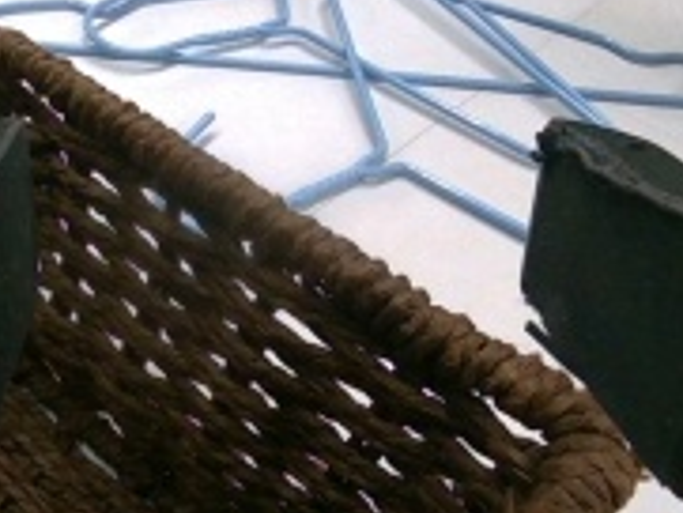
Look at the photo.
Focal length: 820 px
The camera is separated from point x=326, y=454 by 6.2 inches.
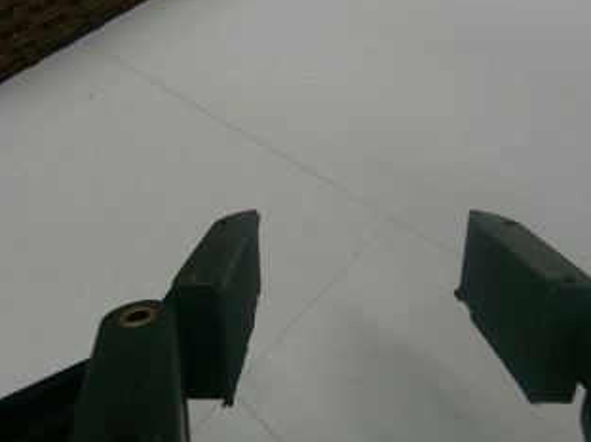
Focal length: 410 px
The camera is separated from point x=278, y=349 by 5.9 inches.
